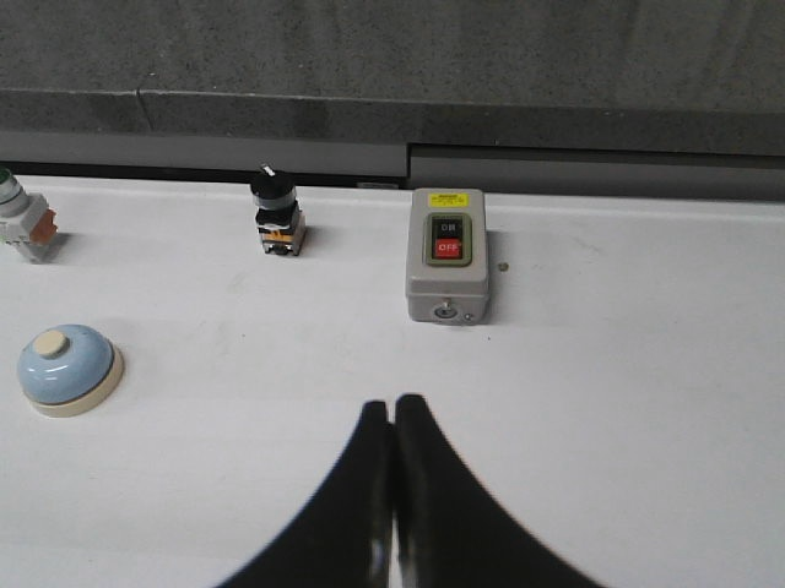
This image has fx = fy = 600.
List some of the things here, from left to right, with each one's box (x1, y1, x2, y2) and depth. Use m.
blue round button: [17, 325, 114, 404]; 0.394 m
gray switch box: [406, 189, 489, 325]; 0.422 m

